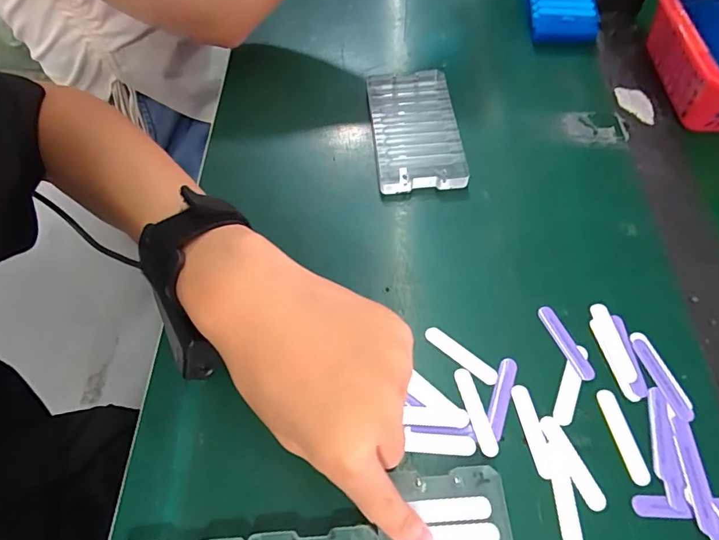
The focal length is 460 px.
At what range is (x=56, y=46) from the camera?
479 millimetres

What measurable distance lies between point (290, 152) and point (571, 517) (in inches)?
12.49

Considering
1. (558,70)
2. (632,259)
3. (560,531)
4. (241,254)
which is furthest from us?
(558,70)

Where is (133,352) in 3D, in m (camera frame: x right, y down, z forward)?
(-0.520, 0.189, 1.050)

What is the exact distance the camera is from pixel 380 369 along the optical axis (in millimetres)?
202

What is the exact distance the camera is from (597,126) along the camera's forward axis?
38.0cm

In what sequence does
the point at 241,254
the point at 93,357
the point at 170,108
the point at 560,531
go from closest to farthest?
the point at 241,254 < the point at 560,531 < the point at 170,108 < the point at 93,357

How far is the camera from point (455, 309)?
31.1 cm

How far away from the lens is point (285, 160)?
0.382 m

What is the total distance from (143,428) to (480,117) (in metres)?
0.333

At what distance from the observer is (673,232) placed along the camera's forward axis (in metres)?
0.331

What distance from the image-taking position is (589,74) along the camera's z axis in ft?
1.332

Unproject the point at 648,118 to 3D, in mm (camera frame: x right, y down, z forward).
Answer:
(241, -126, 384)

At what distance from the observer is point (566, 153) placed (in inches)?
14.38

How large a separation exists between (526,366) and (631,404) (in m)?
0.061

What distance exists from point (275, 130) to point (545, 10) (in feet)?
0.919

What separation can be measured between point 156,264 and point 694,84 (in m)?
0.416

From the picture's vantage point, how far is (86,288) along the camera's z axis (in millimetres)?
893

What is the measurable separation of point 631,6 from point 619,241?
0.261 m

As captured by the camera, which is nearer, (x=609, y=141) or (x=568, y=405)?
(x=568, y=405)

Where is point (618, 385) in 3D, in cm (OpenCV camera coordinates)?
(15.6, 7.0, 28.2)

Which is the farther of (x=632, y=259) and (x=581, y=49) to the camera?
(x=581, y=49)

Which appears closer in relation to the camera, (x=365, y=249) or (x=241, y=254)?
(x=241, y=254)
